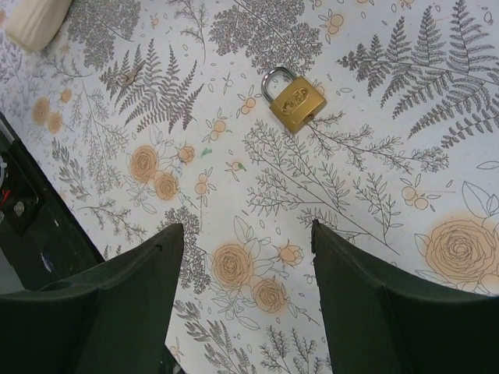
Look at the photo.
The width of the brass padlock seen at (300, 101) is 3.6 centimeters.
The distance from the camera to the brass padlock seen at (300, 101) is 24.0 centimeters.
